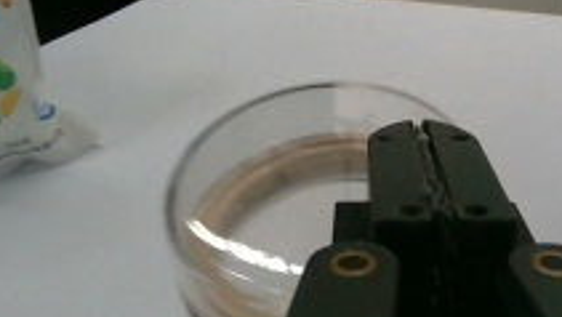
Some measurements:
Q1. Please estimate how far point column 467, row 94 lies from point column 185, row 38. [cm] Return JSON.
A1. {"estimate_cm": 27}

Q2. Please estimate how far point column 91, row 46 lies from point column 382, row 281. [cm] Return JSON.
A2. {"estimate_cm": 52}

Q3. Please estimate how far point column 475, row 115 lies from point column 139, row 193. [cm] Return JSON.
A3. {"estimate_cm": 20}

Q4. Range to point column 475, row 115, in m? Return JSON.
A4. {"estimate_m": 0.34}

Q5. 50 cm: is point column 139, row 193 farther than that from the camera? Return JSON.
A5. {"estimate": false}

